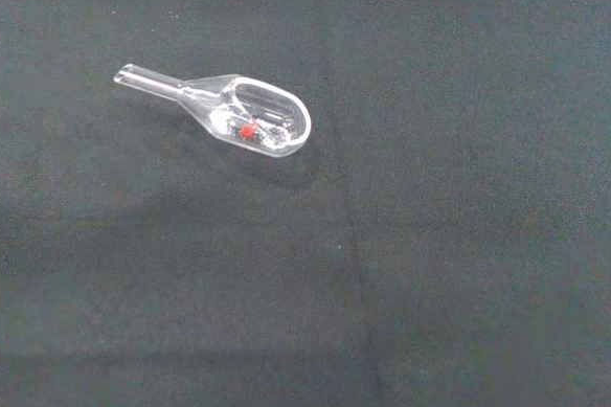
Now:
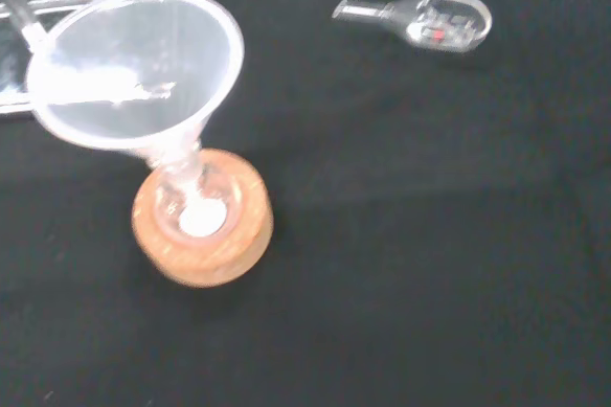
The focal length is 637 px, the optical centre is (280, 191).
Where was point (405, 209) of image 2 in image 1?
[154, 375]
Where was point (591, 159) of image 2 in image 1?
[407, 326]
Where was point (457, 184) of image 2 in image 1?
[234, 343]
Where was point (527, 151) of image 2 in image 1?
[331, 304]
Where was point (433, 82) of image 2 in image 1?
[229, 191]
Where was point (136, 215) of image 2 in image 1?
out of view
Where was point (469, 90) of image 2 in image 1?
[272, 210]
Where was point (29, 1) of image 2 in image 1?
out of view
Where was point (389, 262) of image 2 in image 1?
out of view
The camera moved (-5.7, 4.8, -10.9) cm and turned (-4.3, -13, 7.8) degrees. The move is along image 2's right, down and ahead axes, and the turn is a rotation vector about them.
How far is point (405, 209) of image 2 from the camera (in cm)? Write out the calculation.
In image 1: (154, 375)
Lens distortion: small
With the camera's turn undone = (154, 375) rotated by (4.3, 13, -7.8) degrees = (323, 327)
Shift in y = 327 - 209 = 118 px
Pixels from centre = 327 - 191 = 136 px
Depth = (focal length · move down - pixels from centre · move ahead) / shift = (637 · 4.8 - 136 · (-10.9)) / 118 = (3057.6 - (-1482.4)) / 118 = 4540 / 118 = 38.5 cm
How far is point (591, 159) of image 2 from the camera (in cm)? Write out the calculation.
In image 1: (407, 326)
Lens distortion: small
With the camera's turn undone = (407, 326) rotated by (4.3, 13, -7.8) degrees = (580, 255)
Shift in y = 255 - 159 = 96 px
Pixels from centre = 255 - 191 = 64 px
Depth = (focal length · move down - pixels from centre · move ahead) / shift = (637 · 4.8 - 64 · (-10.9)) / 96 = (3057.6 - (-697.6)) / 96 = 3755.2 / 96 = 39.1 cm
